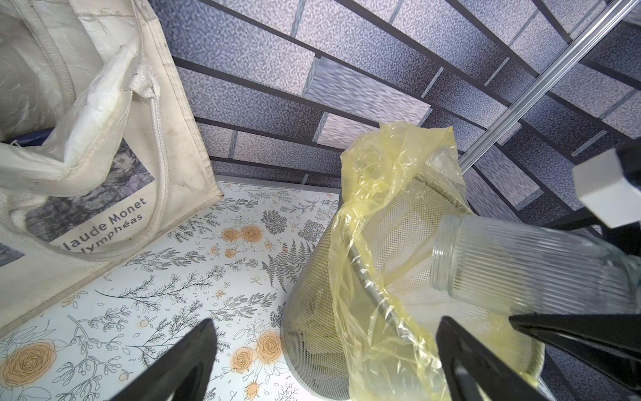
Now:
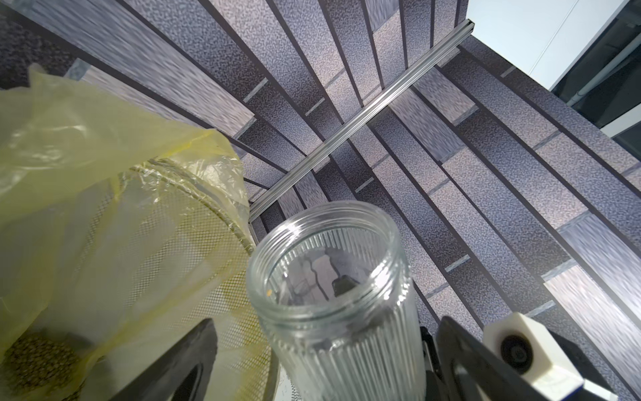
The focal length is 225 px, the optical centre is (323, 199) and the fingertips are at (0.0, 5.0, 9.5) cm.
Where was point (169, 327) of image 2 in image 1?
[402, 286]
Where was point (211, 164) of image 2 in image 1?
[438, 155]
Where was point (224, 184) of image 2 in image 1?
[445, 169]
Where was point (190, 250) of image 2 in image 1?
[421, 225]
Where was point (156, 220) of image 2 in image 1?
[399, 203]
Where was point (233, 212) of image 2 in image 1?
[454, 191]
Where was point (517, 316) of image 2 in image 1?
out of view
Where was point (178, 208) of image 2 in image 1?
[414, 192]
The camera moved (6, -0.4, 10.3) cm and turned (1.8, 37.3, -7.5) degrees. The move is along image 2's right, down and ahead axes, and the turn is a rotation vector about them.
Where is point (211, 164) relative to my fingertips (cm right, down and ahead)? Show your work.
In image 1: (438, 155)
Lens distortion: small
With the camera's turn undone = (438, 155) rotated by (-1.8, -37.3, 7.5) degrees = (286, 171)
Shift in x = 286 − 211 = 75 px
Pixels from centre = 286 − 323 = -37 px
Depth = (focal length × move right − pixels from centre × move ahead) ÷ shift = (225 × 6 − (-37) × 10.3) ÷ 75 = (1350 − (-381.1)) ÷ 75 = 1731.1 ÷ 75 = 23.1 cm
Right of the camera ≈ -11.5 cm
Down from the camera ≈ -3.3 cm
From the fingertips = (right, down, depth) − fingertips = (-11.5, -3.3, 23.1) − (0.0, 5.0, 9.5) = (-11.5, -8.3, 13.6) cm
Is that point where the fingertips would close? no
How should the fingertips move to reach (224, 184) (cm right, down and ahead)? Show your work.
In image 1: (445, 169)
Lens distortion: small
With the camera's turn undone = (445, 169) rotated by (-1.8, -37.3, 7.5) degrees = (290, 185)
Shift in x = 290 − 224 = 66 px
Pixels from centre = 290 − 323 = -33 px
Depth = (focal length × move right − pixels from centre × move ahead) ÷ shift = (225 × 6 − (-33) × 10.3) ÷ 66 = (1350 − (-339.9)) ÷ 66 = 1689.9 ÷ 66 = 25.6 cm
Right of the camera = (x − centre x) × depth ÷ focal length = (224 − 323) × 25.6 ÷ 225 = -11.3 cm
Down from the camera = (y − centre y) × depth ÷ focal length = (184 − 199) × 25.6 ÷ 225 = -1.7 cm
From the fingertips = (right, down, depth) − fingertips = (-11.3, -1.7, 25.6) − (0.0, 5.0, 9.5) = (-11.3, -6.7, 16.1) cm
Is that point where the fingertips would close? no
